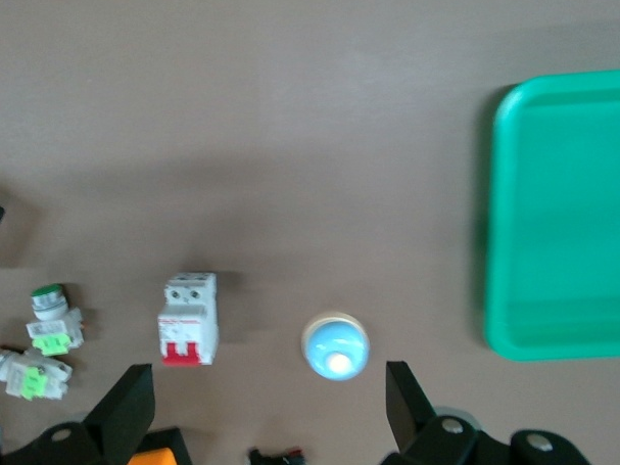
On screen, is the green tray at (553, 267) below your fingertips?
No.
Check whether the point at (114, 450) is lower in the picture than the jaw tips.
Yes.
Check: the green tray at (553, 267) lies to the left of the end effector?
No
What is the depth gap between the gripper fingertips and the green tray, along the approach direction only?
That'd be 8.8 inches.
